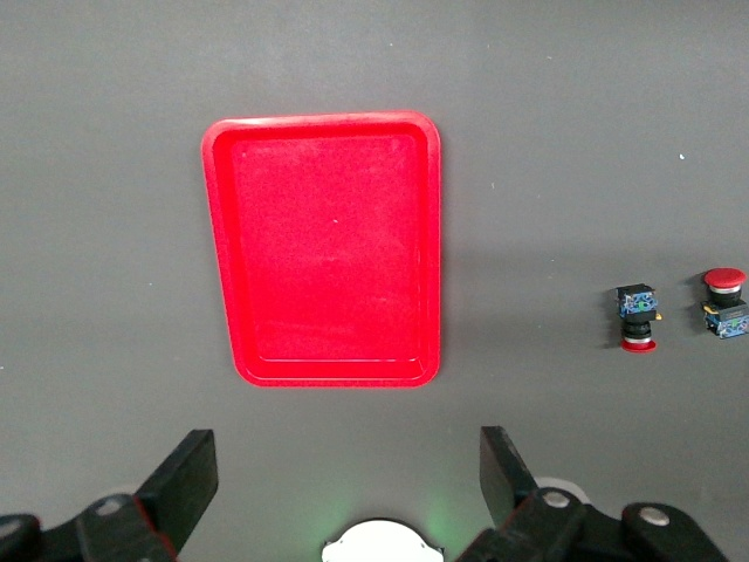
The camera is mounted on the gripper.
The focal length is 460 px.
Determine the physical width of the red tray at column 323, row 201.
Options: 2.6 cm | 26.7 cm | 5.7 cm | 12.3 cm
26.7 cm
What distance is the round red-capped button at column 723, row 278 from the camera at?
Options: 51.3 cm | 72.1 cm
51.3 cm
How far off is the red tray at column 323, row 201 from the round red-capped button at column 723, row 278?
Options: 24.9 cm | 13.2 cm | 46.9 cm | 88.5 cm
46.9 cm
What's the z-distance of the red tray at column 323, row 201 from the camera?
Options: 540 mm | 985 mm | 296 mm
540 mm
